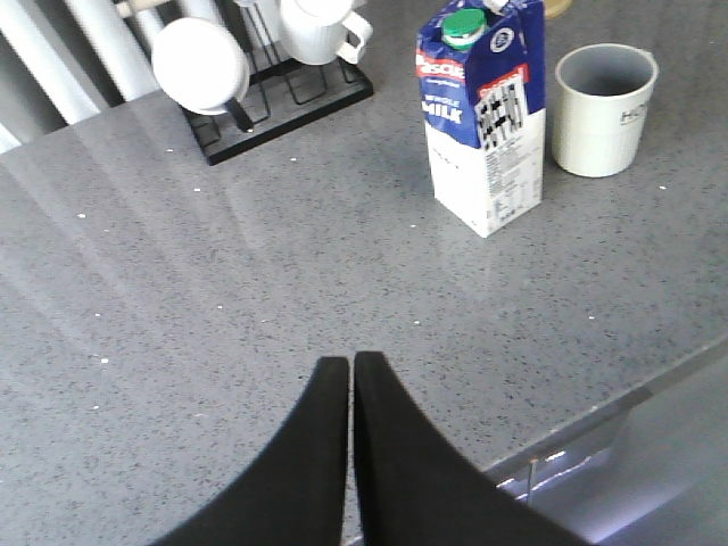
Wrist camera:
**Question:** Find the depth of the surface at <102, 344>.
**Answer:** Around 20.8 in

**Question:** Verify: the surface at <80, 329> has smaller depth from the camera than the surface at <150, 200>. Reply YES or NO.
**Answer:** YES

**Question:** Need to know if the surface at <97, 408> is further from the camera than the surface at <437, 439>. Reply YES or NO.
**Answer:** YES

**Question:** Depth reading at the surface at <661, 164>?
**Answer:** Around 21.1 in

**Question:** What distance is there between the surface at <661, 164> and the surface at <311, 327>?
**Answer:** Around 14.4 in

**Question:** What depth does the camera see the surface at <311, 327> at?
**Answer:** Around 19.6 in

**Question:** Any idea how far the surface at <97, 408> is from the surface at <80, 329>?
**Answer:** Around 3.7 in

